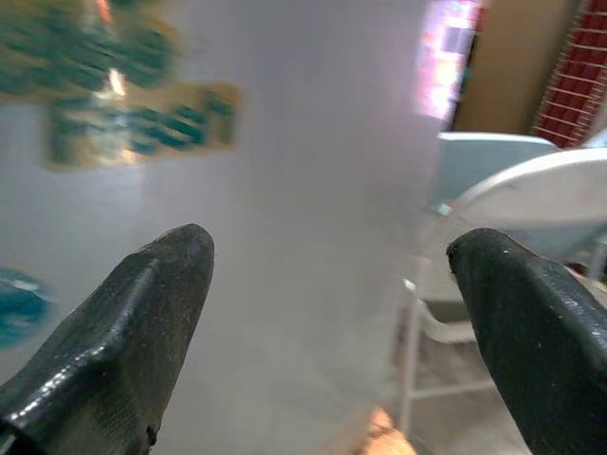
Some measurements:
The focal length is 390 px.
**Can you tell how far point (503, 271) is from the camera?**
Estimated at 3.1 inches.

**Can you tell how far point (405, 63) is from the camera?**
Estimated at 12.5 inches.

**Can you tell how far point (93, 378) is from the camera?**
Estimated at 2.2 inches.

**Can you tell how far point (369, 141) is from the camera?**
Estimated at 13.2 inches.

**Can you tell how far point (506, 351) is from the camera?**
Estimated at 3.1 inches.

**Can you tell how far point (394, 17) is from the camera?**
Estimated at 11.4 inches.

